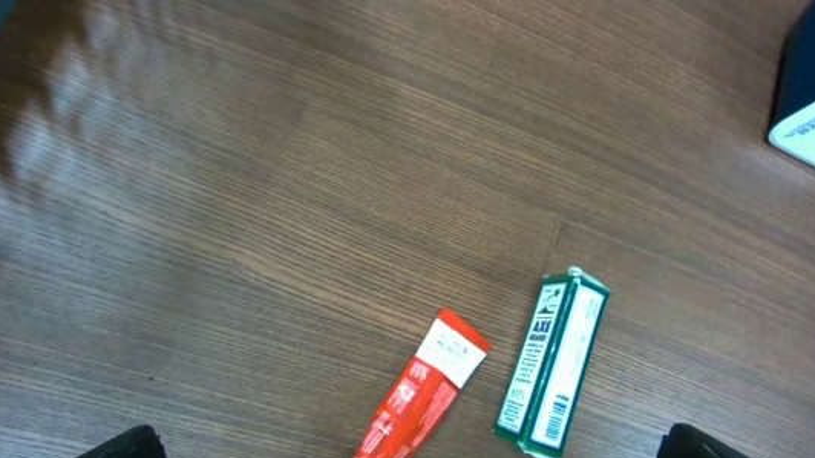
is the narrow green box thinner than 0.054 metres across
Yes
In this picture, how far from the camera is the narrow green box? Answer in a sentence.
The narrow green box appears at a camera distance of 0.260 metres.
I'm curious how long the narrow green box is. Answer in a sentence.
Measured along its longest side, the narrow green box is about 0.098 metres.
